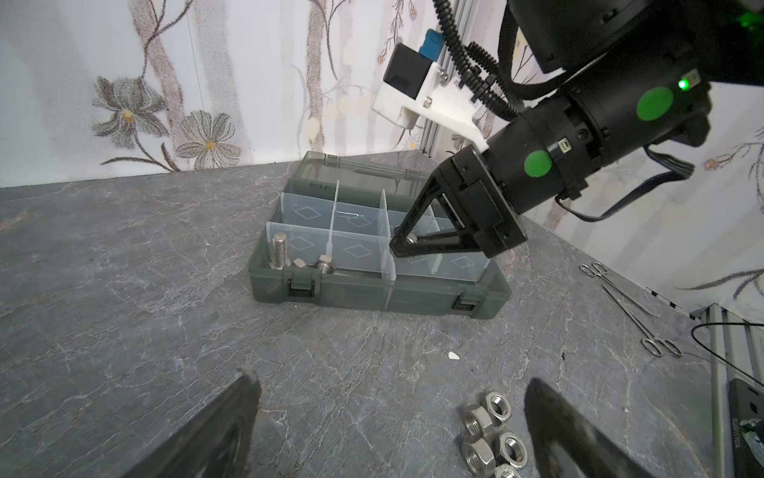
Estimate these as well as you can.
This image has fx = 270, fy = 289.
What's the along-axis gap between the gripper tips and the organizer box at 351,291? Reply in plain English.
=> Moving straight along its axis, the tool tip reaches the level of the organizer box at 351,291 after 6 inches.
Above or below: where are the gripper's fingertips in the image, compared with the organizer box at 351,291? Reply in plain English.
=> In the image, the gripper's fingertips are below the organizer box at 351,291.
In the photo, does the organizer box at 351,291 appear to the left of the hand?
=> Yes.
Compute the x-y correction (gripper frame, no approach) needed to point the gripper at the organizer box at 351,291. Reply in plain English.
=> The in-plane displacement from the gripper axis to the organizer box at 351,291 amounts to 2 inches to the left and 4 inches down.
